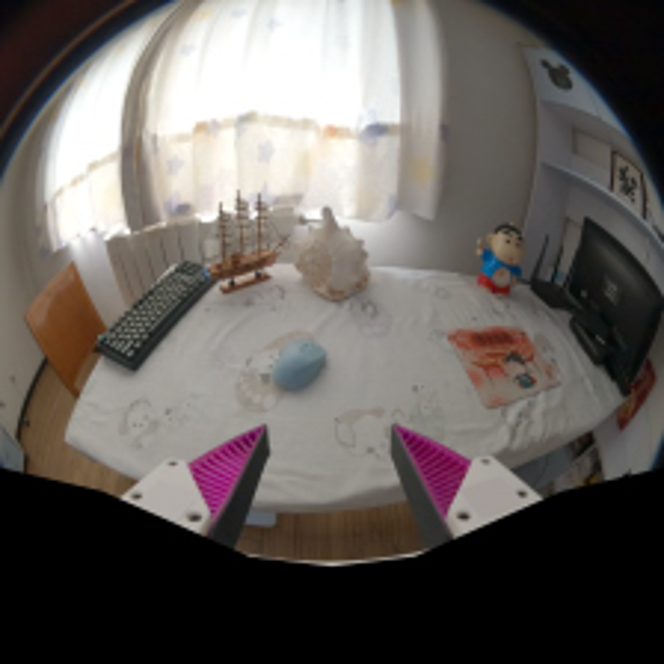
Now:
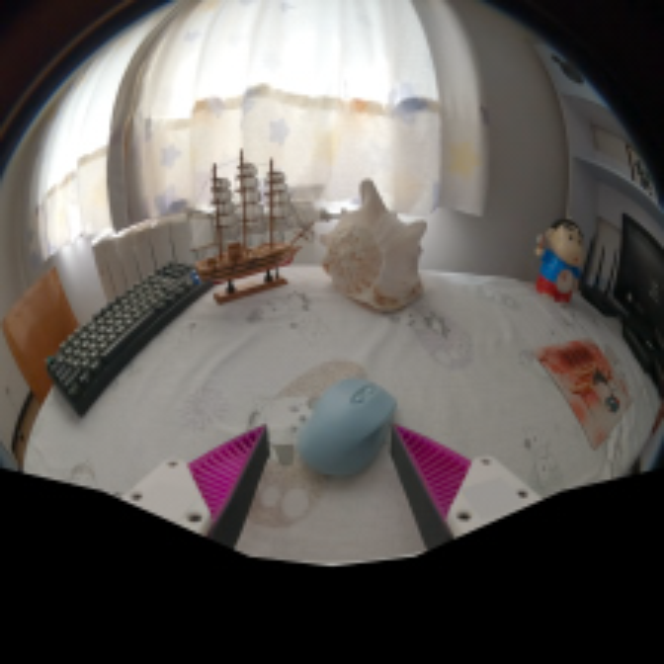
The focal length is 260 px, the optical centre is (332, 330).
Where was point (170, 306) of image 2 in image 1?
[191, 296]
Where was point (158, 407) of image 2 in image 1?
[192, 359]
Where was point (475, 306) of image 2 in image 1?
[407, 296]
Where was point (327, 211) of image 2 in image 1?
[304, 217]
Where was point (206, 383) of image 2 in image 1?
[220, 344]
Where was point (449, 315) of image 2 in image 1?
[381, 303]
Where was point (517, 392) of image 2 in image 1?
[416, 356]
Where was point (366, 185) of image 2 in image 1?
[326, 210]
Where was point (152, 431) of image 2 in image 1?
[189, 372]
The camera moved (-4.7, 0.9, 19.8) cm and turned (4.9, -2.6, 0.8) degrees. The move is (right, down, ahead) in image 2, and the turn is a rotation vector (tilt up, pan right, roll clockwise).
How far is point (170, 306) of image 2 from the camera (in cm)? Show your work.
Match in image 1: (191, 296)
Lens distortion: too large to triangulate
Depth by eye ≈ 33.7 cm
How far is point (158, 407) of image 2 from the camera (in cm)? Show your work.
Match in image 1: (192, 359)
Lens distortion: too large to triangulate
Depth by eye ≈ 21.4 cm
